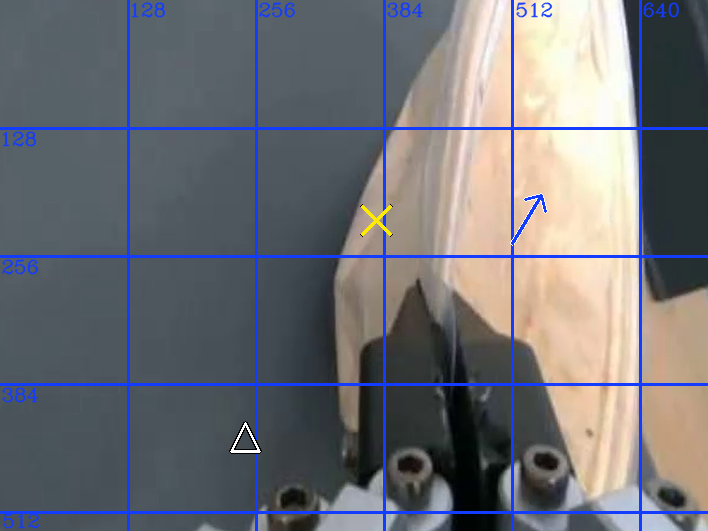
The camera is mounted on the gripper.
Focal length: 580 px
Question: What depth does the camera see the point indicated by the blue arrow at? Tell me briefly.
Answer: Depth: 20.3 cm.

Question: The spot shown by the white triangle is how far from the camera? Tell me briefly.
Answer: Around 18.5 cm.

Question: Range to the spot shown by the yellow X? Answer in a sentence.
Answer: I'd estimate 18.0 cm.

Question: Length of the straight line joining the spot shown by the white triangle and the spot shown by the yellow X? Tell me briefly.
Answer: 6.7 cm

